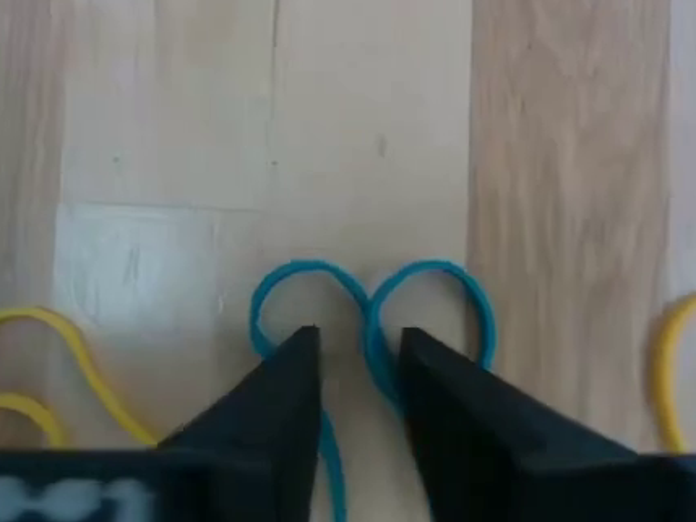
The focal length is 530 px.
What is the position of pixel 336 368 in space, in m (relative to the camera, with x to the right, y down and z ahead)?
(-0.003, 0.023, 0.111)

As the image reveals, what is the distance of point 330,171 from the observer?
0.113 metres

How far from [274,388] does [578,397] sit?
0.243 ft

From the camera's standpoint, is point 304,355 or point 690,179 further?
point 690,179

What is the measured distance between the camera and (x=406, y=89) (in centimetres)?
11.5

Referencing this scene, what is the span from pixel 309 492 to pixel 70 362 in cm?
5.7

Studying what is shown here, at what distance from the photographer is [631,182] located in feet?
0.396

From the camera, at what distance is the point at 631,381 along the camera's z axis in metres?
0.119

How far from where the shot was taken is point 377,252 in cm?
11.3

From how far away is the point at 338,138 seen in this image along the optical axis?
0.113 m

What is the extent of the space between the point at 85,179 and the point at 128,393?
0.045 meters

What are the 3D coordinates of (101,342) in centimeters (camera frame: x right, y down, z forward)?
(-5.1, 1.7, 10.5)

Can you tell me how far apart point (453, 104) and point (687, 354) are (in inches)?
2.99

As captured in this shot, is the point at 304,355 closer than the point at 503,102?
Yes

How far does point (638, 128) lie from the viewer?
0.122 m

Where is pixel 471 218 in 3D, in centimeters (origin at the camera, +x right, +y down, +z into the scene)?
(2.7, -0.9, 11.6)

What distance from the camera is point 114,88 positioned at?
0.354ft

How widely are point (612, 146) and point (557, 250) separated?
2.7 cm

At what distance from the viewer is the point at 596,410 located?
0.385ft

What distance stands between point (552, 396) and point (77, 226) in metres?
0.107
